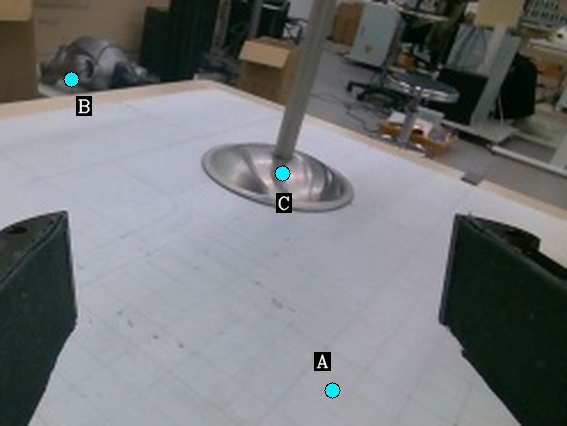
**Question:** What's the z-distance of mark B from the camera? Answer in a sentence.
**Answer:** Mark B sits about 248.3 cm away.

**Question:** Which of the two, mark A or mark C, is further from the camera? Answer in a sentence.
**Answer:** My answer is mark C.

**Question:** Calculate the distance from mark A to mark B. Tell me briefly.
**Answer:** Best guess: 262.5 cm.

